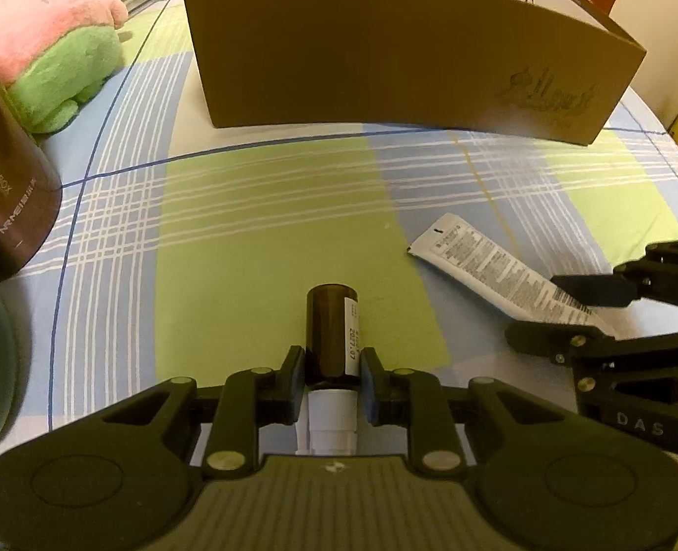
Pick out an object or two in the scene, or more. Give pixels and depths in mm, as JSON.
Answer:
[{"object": "box", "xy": [394, 51], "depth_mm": 202}]

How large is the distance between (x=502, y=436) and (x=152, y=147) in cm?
28.3

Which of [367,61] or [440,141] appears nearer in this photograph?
[367,61]

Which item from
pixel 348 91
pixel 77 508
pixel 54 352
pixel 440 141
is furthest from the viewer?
pixel 440 141

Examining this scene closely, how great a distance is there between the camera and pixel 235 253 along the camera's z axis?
204 mm

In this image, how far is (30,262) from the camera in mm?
192

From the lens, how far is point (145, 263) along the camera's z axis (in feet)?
0.648

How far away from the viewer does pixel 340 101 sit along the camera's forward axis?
24.1cm

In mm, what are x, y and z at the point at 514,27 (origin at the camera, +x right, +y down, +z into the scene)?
(115, -159, 177)

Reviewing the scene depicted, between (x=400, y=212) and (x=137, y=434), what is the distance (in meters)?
0.193

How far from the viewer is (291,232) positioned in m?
0.212

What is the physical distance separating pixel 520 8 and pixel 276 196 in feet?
0.665

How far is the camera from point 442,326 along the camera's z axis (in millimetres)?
188

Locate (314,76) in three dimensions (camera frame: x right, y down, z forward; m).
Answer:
(-0.016, -0.133, 0.219)

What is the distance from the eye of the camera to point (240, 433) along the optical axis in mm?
70

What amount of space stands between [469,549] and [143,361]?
0.585 ft

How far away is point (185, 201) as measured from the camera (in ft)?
0.723

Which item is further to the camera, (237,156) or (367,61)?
(237,156)
